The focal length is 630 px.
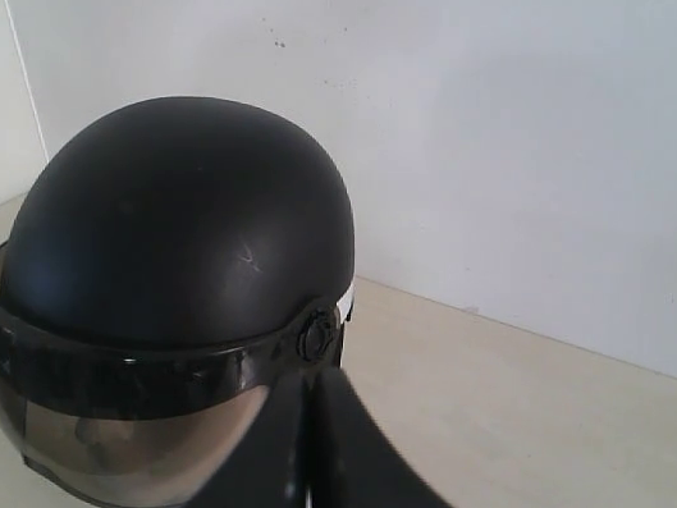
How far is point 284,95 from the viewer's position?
2.725 ft

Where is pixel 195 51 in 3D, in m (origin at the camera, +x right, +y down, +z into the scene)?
(-0.199, -0.281, 0.869)

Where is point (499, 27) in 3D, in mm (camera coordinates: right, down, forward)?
(165, -233, 655)

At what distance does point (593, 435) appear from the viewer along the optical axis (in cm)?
68.1

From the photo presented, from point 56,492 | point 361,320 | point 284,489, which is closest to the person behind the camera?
point 284,489

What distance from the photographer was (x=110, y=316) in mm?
267

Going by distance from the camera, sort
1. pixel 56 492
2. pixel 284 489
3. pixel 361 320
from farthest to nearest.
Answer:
pixel 361 320 > pixel 56 492 > pixel 284 489

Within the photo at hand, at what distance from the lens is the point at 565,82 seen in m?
0.65

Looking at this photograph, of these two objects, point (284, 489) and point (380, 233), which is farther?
point (380, 233)

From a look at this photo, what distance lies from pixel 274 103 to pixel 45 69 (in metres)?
0.47

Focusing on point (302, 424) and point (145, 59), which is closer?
point (302, 424)

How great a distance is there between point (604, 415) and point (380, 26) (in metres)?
0.50

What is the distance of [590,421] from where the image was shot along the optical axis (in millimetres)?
697

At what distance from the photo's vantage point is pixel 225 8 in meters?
0.81

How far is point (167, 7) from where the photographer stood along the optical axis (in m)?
0.85

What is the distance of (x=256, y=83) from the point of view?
84.4 centimetres

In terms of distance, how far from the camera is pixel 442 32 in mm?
687

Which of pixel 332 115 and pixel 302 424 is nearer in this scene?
pixel 302 424

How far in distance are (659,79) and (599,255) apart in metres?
0.20

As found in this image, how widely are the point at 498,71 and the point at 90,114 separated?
0.69 metres

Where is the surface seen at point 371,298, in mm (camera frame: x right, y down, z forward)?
(46, 62, 881)

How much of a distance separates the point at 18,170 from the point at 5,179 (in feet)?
0.09

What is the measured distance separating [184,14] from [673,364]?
2.460 ft
